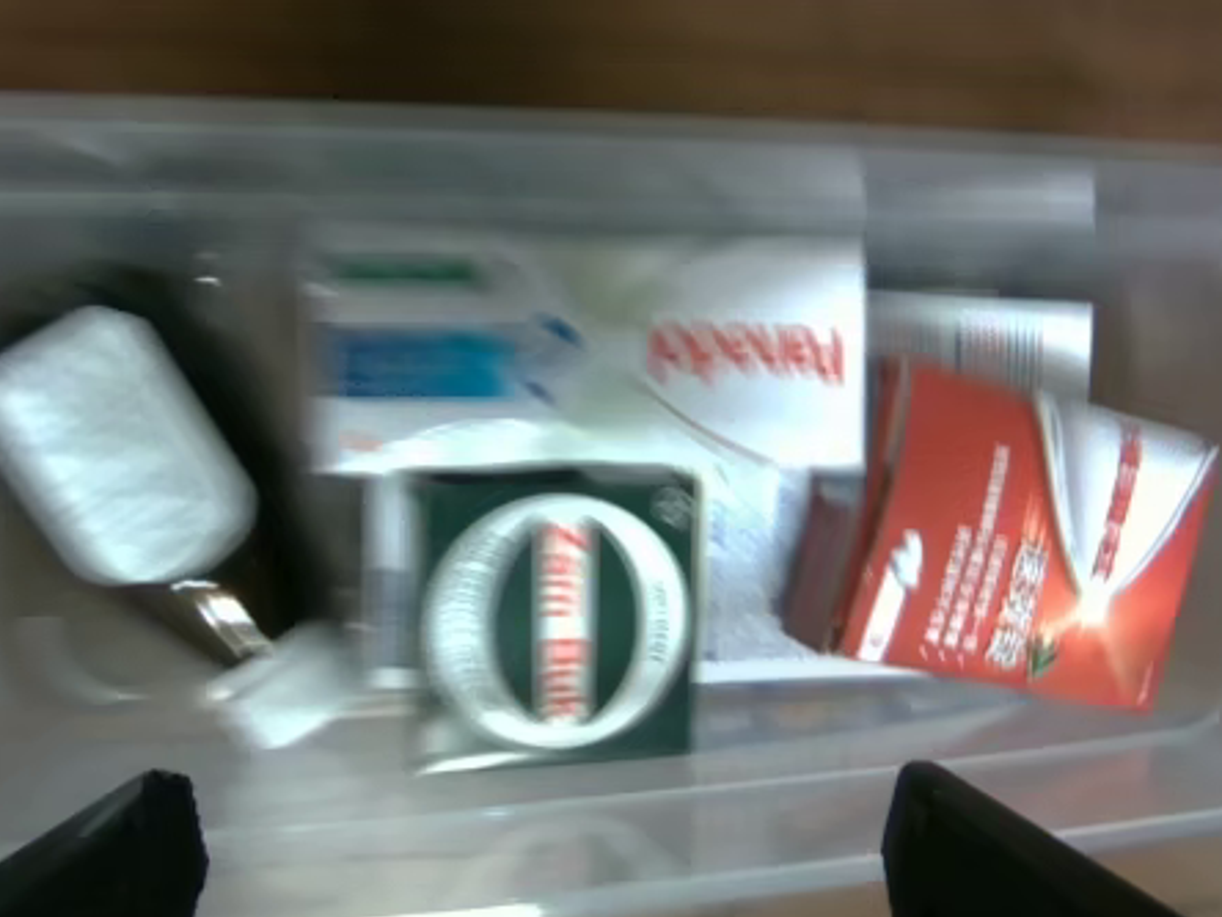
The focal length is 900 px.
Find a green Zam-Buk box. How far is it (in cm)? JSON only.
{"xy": [560, 554], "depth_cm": 19.3}
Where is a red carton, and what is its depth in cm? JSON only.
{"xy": [1038, 494], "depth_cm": 20.4}
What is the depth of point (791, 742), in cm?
26.6
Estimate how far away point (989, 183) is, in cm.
26.8
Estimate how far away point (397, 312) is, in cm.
17.7
